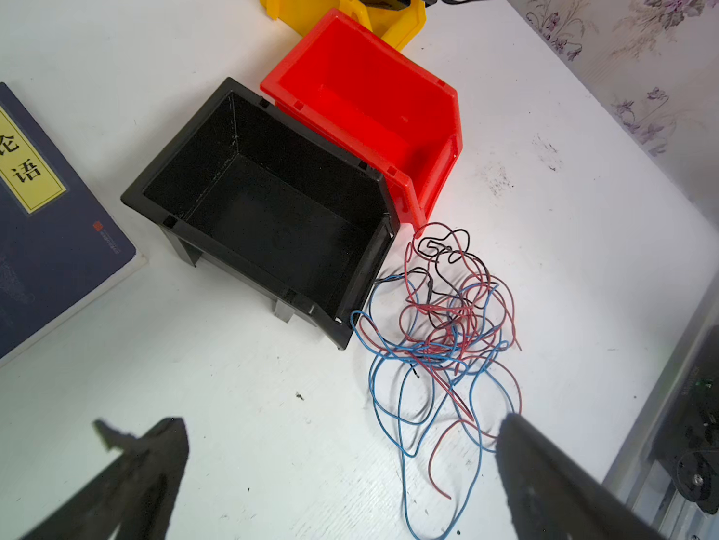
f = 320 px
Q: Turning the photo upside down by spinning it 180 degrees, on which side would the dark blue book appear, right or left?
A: right
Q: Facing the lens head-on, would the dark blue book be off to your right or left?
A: right
